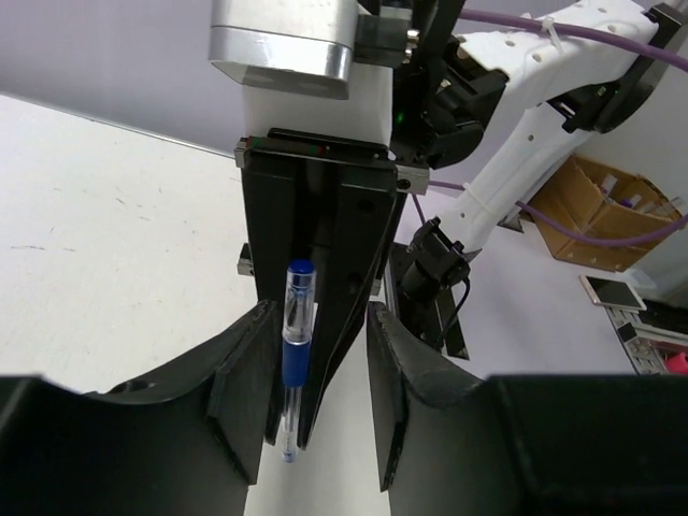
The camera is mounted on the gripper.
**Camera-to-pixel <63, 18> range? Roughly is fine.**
approx. 63 centimeters

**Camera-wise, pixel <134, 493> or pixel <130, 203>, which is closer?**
pixel <134, 493>

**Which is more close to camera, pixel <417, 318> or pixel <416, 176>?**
pixel <416, 176>

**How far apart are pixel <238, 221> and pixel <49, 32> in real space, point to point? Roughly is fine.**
approx. 42 centimeters

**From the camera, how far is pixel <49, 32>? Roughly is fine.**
approx. 65 centimeters

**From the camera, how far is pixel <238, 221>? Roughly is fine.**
approx. 65 centimeters

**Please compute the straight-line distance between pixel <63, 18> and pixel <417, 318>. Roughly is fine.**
approx. 71 centimeters

